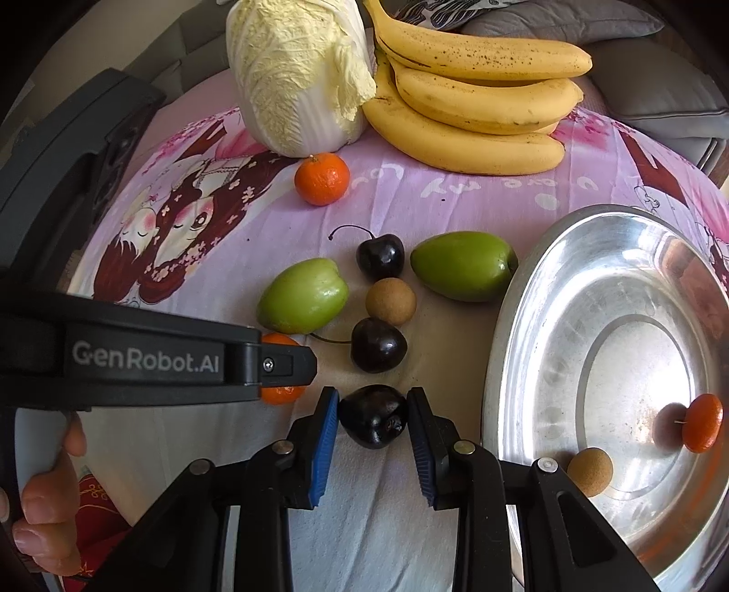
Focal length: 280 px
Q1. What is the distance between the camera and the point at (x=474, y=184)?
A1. In this image, the depth of the point at (x=474, y=184) is roughly 0.179 m.

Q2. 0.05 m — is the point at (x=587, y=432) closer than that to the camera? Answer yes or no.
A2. No.

